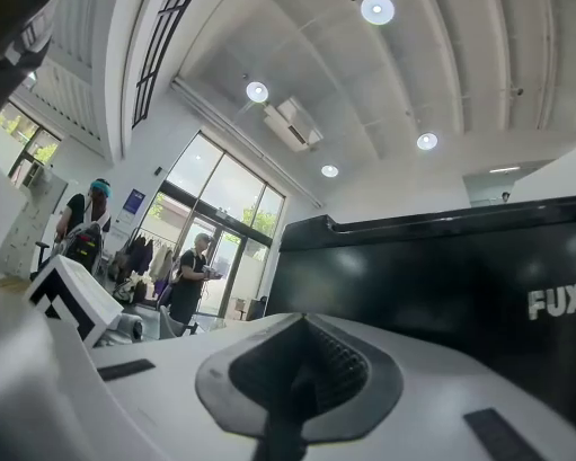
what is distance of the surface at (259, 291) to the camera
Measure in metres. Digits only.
5.071
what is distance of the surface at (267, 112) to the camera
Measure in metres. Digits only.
4.063
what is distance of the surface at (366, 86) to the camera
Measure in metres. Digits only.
3.343
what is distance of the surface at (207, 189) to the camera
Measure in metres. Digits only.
4.397
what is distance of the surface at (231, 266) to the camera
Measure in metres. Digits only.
4.749
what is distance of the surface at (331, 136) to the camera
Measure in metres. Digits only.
5.006
